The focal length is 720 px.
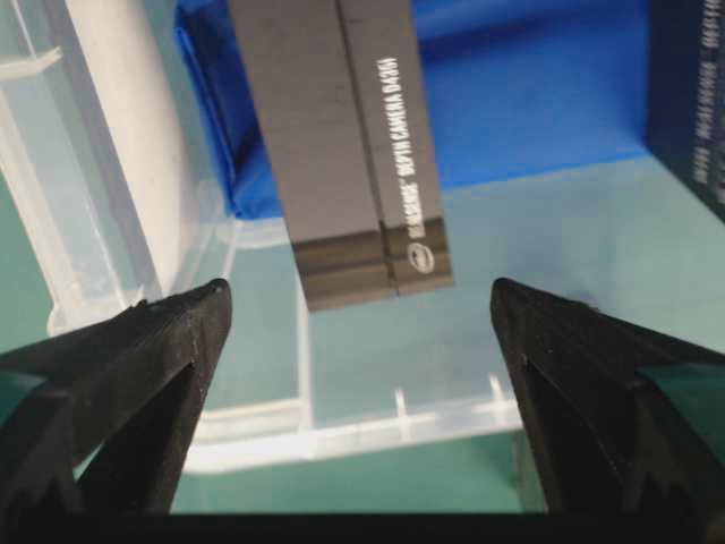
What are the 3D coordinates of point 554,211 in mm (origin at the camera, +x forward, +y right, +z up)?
(326, 92, 25)

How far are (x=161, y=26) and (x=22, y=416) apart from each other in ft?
0.667

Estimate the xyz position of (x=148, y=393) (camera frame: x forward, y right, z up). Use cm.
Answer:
(11.7, -3.3, -2.1)

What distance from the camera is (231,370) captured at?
25.4 cm

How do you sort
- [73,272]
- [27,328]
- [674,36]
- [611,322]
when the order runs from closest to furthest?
[611,322], [73,272], [674,36], [27,328]

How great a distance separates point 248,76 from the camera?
0.218m

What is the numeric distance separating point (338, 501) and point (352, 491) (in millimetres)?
13

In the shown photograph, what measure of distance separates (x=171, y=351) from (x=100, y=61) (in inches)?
4.39

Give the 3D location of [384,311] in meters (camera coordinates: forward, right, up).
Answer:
(0.278, 0.013, -0.017)

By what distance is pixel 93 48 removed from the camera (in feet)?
0.649

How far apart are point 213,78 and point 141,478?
8.32 inches

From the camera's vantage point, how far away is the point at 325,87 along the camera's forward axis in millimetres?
221

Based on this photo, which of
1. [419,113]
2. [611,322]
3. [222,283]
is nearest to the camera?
[611,322]

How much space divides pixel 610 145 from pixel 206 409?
22.0 cm

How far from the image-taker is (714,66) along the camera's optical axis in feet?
0.855

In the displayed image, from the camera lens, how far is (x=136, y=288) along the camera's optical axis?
207mm

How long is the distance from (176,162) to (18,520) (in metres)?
0.190

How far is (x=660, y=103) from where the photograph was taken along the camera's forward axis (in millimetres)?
308

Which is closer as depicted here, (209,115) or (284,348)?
(284,348)

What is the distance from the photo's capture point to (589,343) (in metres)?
0.114

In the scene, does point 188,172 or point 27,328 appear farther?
point 27,328

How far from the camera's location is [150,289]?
0.218m

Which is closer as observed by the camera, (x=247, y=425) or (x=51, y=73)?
(x=51, y=73)
